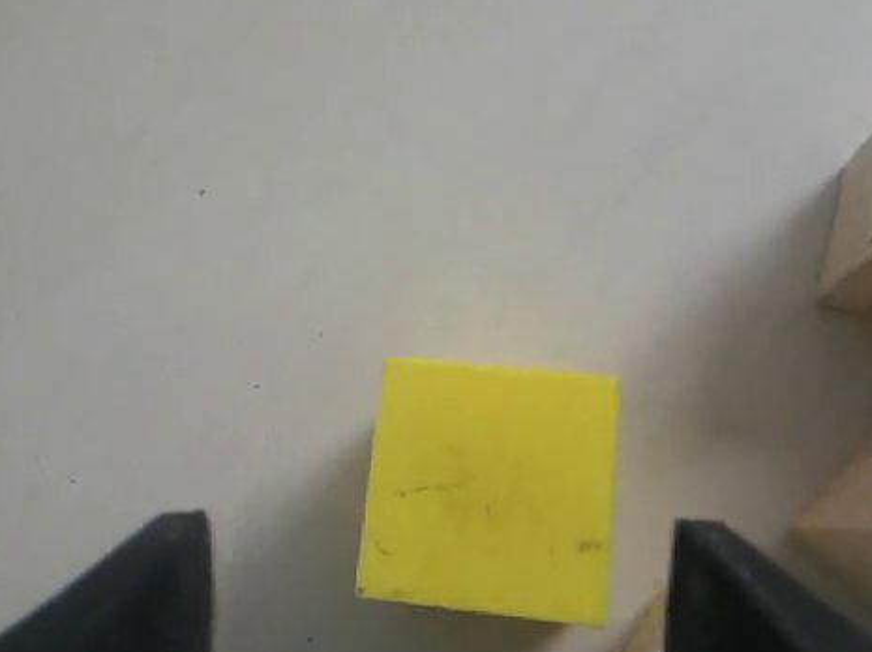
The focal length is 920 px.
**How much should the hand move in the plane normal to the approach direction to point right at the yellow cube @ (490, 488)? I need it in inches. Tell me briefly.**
Go 0.4 inches to the right and 1.6 inches down.

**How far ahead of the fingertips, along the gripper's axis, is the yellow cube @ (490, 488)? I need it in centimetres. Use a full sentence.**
The approach depth from the fingertips to the yellow cube @ (490, 488) is about 9.5 centimetres.

